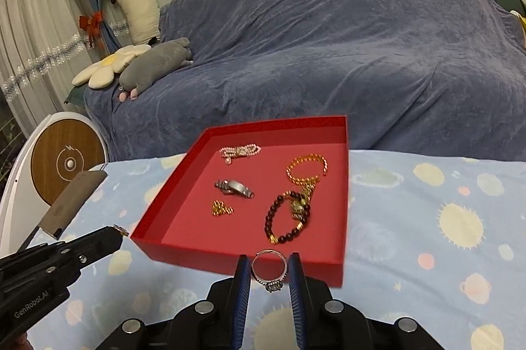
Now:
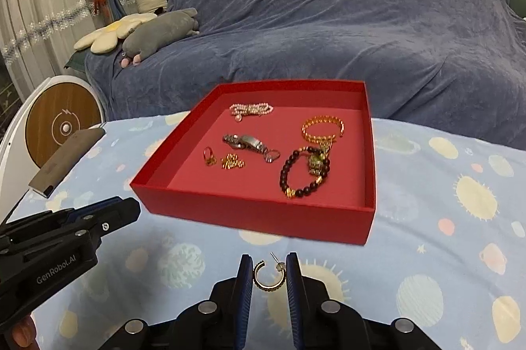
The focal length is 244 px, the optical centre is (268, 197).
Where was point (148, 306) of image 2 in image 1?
hidden
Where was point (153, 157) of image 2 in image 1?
[149, 209]
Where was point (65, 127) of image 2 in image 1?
[70, 163]
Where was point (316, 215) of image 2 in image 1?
hidden
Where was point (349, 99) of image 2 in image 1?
[332, 134]
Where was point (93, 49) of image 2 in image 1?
[91, 84]
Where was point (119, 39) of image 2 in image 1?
[115, 73]
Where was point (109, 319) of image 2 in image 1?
out of view
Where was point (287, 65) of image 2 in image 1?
[278, 93]
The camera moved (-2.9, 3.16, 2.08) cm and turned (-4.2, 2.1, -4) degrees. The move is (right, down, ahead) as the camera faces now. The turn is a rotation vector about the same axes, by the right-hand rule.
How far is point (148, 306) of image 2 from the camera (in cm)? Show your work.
In image 1: hidden, so can't triangulate
Depth by eye ~ 19.0 cm
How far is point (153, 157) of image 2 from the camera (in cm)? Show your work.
In image 1: (149, 209)
Lens distortion: too large to triangulate
Depth by eye ~ 26.5 cm
